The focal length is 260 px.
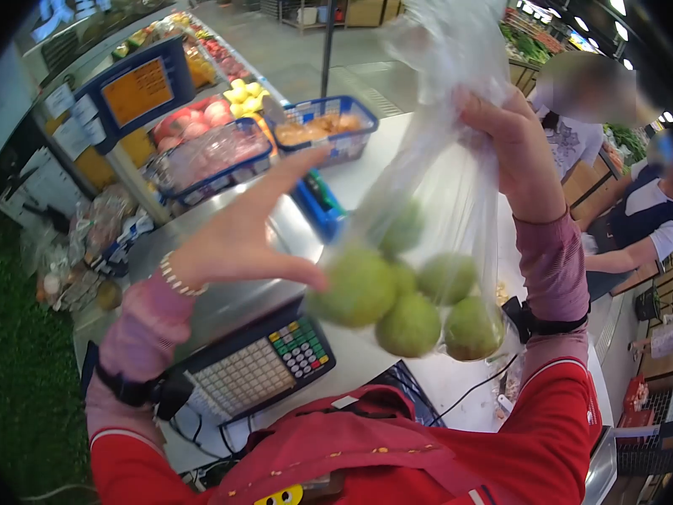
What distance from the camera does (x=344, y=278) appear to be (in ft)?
0.755

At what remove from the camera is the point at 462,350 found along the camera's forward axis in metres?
0.240

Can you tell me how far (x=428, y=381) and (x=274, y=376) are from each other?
33.7 cm

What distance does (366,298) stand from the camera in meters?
0.227

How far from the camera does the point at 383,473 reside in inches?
6.03

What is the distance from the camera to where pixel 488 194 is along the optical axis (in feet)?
0.639

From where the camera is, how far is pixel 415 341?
0.771 ft

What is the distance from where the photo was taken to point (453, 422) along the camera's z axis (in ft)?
1.488

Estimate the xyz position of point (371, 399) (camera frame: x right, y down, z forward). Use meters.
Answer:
(0.063, 0.266, 0.412)

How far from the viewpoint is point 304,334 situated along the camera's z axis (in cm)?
42.1

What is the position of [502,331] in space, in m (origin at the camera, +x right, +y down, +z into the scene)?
(0.184, 0.085, 0.233)

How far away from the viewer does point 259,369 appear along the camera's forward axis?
1.297ft

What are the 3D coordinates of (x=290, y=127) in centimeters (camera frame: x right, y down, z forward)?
(-12.9, -35.8, 67.0)
